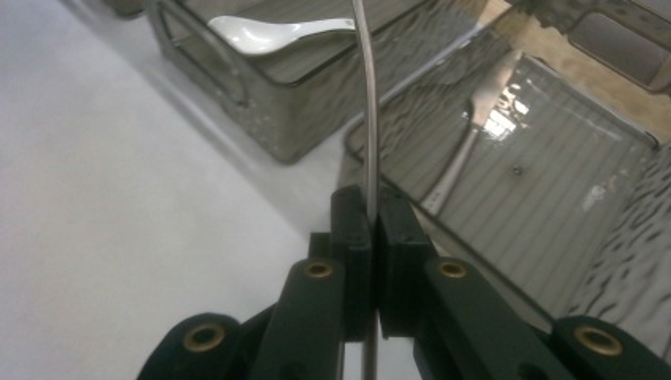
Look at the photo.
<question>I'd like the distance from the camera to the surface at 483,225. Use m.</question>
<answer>0.231 meters from the camera.</answer>
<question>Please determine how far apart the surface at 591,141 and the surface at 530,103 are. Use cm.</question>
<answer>Somewhere around 5.6 centimeters.</answer>
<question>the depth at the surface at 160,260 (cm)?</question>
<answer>Somewhere near 19.7 centimeters.</answer>
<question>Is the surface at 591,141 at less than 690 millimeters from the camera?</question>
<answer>yep</answer>
